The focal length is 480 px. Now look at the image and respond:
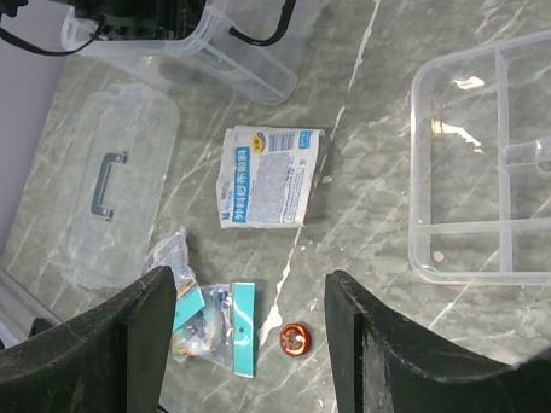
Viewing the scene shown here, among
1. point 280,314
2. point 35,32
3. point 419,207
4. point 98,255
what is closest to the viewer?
point 419,207

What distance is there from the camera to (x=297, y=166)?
0.390 meters

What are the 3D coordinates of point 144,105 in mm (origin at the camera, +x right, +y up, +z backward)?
(-156, 120, -567)

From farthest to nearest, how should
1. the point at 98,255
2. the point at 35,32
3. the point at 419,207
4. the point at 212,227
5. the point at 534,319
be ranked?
the point at 35,32 → the point at 98,255 → the point at 212,227 → the point at 419,207 → the point at 534,319

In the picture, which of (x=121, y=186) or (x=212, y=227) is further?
(x=121, y=186)

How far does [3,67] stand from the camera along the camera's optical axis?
2.185ft

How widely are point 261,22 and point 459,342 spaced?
0.896 ft

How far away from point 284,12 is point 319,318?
234 mm

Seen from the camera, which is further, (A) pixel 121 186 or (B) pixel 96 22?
(A) pixel 121 186

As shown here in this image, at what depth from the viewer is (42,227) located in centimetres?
65.3

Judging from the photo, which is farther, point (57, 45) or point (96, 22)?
point (57, 45)

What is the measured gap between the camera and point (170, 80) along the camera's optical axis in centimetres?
52.3

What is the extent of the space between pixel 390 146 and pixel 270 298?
0.159m

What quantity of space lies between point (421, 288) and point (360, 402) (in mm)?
248

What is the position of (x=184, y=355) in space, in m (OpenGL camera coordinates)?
(-0.085, -0.139, -0.436)

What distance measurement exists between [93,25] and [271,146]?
20.9cm

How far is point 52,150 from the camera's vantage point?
2.228 feet

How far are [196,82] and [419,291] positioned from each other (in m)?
0.325

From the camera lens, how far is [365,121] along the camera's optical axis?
1.262ft

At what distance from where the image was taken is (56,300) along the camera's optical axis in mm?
596

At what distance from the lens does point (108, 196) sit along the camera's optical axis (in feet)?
1.878

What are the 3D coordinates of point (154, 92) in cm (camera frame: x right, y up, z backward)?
(-14.3, 13.4, -55.8)

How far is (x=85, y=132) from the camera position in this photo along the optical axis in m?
0.636
